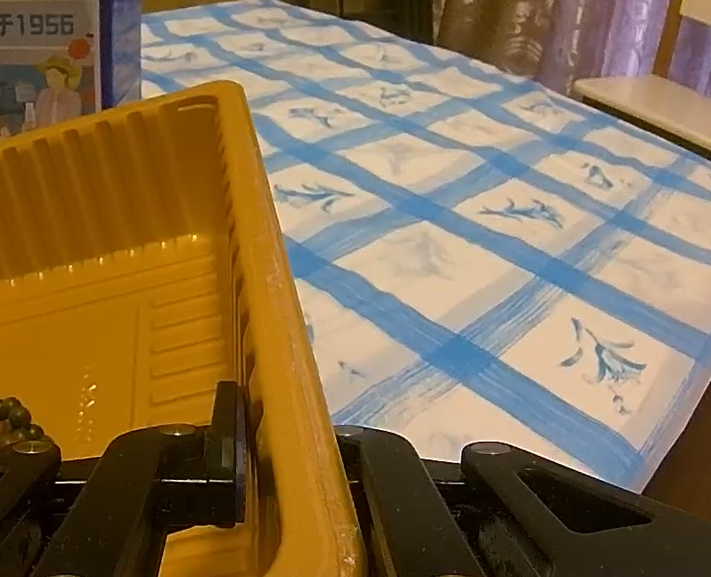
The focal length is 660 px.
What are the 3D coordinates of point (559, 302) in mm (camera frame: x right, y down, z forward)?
(117, 9, 370)

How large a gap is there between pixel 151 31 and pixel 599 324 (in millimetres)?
669

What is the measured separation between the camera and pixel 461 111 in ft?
2.08

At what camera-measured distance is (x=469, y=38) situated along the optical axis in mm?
1723

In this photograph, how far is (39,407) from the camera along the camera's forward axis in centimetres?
21.1

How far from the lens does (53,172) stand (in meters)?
0.27

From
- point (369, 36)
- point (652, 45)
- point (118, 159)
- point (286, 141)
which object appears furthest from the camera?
point (652, 45)

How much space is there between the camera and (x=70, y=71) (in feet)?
1.28

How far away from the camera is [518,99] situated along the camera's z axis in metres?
0.70

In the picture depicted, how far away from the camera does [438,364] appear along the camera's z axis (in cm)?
31.3

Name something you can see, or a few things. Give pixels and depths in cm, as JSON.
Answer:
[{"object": "yellow tray", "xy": [286, 337], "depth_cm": 12.0}]

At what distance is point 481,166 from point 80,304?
1.171 ft

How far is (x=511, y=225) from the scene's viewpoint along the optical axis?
1.450 feet

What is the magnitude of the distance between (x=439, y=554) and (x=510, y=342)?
276 mm

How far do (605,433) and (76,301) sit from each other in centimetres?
23.9

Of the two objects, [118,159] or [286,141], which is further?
[286,141]

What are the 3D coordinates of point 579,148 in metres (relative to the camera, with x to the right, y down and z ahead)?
(0.211, -0.126, 0.588)

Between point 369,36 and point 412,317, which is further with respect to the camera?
point 369,36
